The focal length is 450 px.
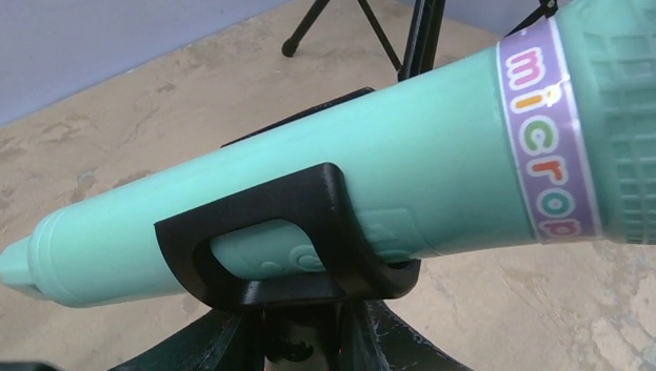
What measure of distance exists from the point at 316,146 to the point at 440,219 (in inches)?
1.00

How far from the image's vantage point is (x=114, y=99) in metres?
0.528

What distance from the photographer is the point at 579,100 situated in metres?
0.063

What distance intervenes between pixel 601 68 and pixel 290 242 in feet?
0.182

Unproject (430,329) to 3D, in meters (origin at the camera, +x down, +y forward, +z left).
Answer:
(0.104, 0.320, -0.073)

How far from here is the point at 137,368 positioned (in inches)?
2.83

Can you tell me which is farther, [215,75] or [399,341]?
[215,75]

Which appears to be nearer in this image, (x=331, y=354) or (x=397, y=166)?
(x=397, y=166)

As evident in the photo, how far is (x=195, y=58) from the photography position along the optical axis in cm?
59.9

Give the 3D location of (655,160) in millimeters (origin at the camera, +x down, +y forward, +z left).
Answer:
(-3, 62, -45)

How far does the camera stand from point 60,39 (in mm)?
531

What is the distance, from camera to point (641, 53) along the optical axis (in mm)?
60

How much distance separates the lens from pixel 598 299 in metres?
0.339

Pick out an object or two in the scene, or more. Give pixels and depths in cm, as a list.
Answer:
- teal plastic toy microphone (352, 183): 7.8 cm

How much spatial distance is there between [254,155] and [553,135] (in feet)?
0.171

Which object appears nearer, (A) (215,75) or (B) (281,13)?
(A) (215,75)

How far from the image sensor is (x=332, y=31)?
2.176 ft

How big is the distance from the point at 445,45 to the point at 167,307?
1.652 feet
